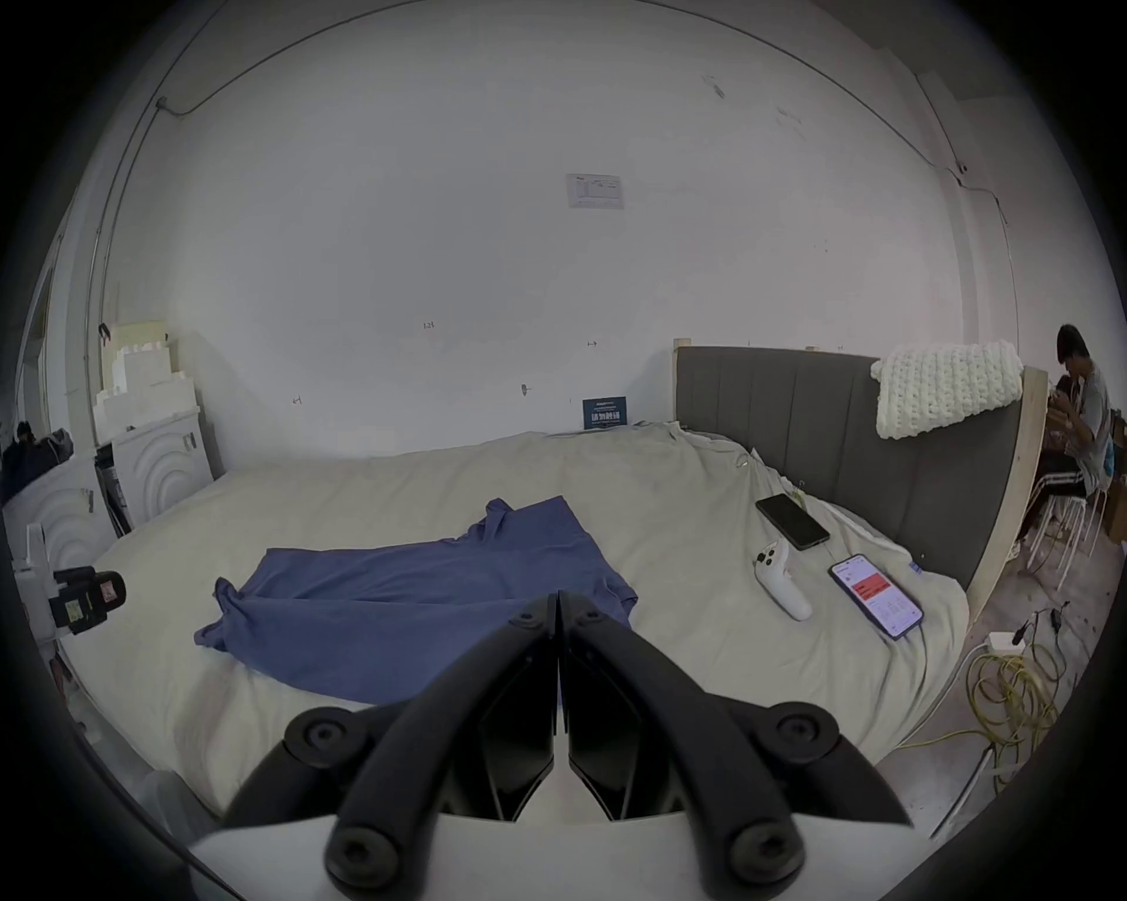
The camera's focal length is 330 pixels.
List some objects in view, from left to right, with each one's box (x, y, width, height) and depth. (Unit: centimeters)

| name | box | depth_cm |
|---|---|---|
| blue shirt | [195, 496, 442, 208] | 36.0 |
| white game controller | [754, 538, 58, 83] | 38.5 |
| smartphone | [755, 493, 74, 58] | 46.3 |

